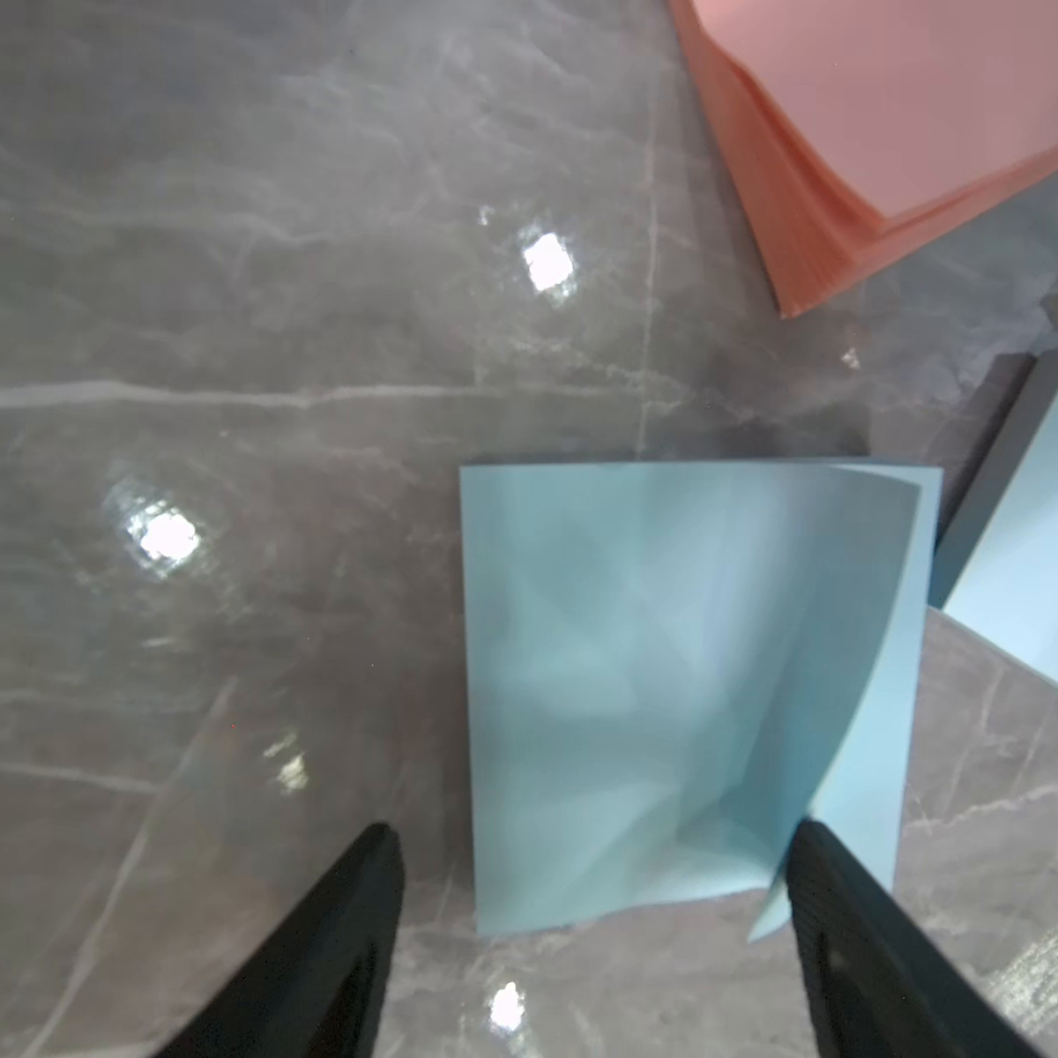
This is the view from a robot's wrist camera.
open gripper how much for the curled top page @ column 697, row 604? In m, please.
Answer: Approx. 0.08 m
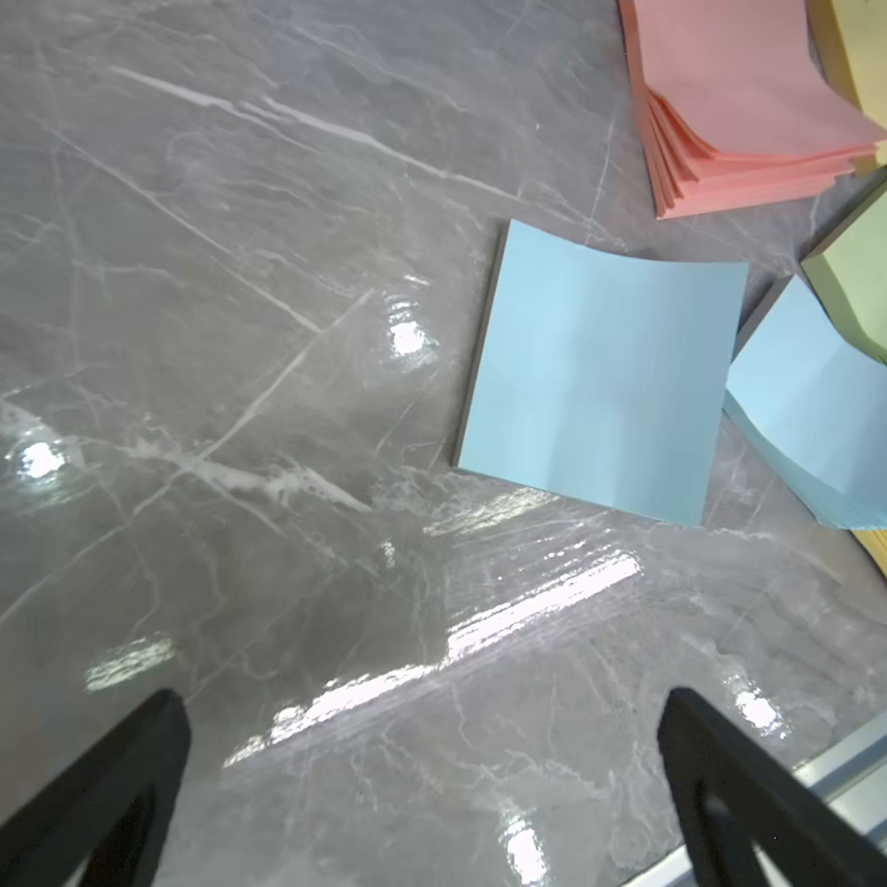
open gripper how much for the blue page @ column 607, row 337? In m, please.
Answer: Approx. 0.08 m
